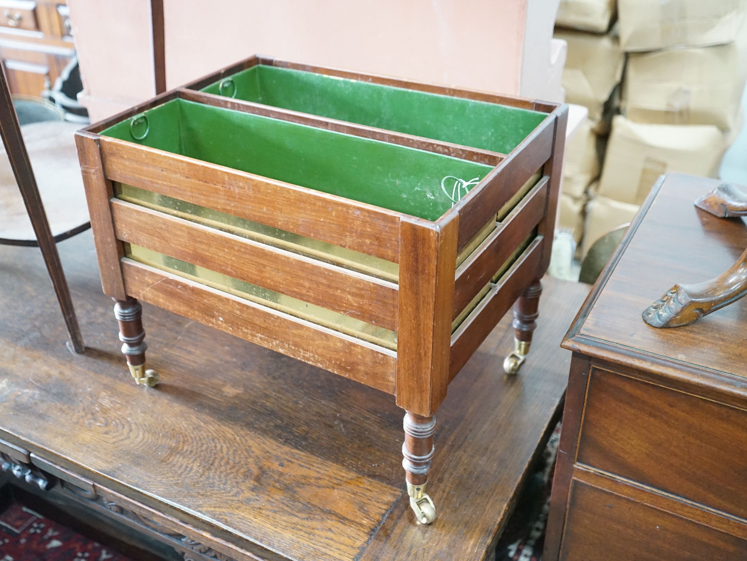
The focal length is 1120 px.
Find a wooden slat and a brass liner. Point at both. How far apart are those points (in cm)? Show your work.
Wooden slat: at (349, 127), depth ≈ 147.2 cm
Brass liner: at (305, 250), depth ≈ 136.3 cm
Gap across the image ≈ 17.3 cm
Depth gap = 147.2 - 136.3 = 10.9 cm
Total distance = √(gap across the image² + depth gap²) = √(17.3² + 10.9²) = 20.4 cm
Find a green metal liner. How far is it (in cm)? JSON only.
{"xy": [302, 156], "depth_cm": 154.7}
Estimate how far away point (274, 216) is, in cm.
135.0
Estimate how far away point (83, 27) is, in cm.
226.0
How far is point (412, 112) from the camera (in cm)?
159.4
